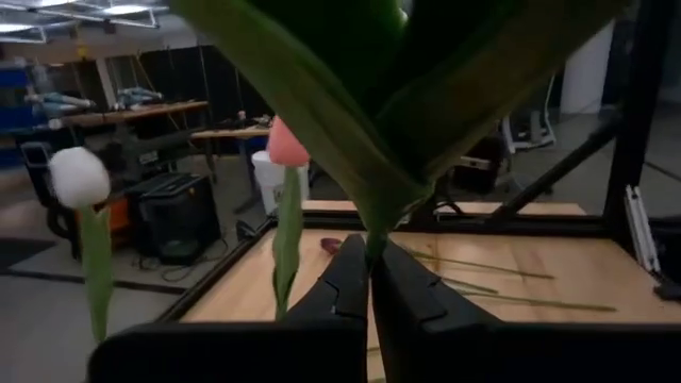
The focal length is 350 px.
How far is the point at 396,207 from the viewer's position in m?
0.085

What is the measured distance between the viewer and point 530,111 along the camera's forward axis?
9.215 feet

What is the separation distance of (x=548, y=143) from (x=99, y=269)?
3272mm

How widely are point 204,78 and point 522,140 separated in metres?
3.603

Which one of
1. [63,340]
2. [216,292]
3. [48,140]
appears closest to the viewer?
[216,292]

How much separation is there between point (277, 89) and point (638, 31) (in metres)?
0.722

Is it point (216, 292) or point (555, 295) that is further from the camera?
point (216, 292)

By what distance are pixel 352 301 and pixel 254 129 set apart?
306.3cm

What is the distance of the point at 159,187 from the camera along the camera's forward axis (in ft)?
7.877

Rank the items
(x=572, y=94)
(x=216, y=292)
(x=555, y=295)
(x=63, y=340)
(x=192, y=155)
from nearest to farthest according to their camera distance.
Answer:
(x=555, y=295) < (x=216, y=292) < (x=63, y=340) < (x=192, y=155) < (x=572, y=94)

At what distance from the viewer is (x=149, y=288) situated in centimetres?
214.5

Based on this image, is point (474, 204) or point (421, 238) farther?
point (474, 204)

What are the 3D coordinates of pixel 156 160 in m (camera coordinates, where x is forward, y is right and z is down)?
(3.561, -1.930, -0.359)

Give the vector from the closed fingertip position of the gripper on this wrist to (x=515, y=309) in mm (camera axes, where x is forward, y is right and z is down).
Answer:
(388, 241, 147)

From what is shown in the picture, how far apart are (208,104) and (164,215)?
206.6 centimetres

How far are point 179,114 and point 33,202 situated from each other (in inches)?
77.98

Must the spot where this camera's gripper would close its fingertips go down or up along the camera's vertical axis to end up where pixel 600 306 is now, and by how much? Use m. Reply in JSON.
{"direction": "down", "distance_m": 0.141}

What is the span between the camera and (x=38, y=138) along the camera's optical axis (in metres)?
3.177

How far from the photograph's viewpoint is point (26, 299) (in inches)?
84.12

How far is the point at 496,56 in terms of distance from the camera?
0.214 ft

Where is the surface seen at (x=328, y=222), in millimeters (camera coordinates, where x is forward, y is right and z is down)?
(810, -34, 66)

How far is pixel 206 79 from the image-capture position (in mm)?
4079

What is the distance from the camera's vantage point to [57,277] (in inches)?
92.83

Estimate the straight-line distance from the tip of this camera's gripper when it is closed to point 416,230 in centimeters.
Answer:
67.1

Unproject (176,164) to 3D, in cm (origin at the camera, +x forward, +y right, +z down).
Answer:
(375.7, -182.3, -33.1)

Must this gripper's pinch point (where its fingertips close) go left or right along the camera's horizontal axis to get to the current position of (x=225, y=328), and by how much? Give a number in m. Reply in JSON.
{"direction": "left", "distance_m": 0.022}

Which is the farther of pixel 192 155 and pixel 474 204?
pixel 192 155
